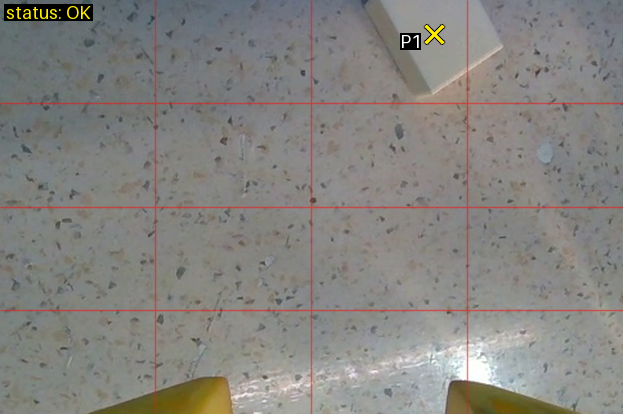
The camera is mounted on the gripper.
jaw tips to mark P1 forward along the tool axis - 0.112 meters.
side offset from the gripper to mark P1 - Right: 0.032 meters.
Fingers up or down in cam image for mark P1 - Up.
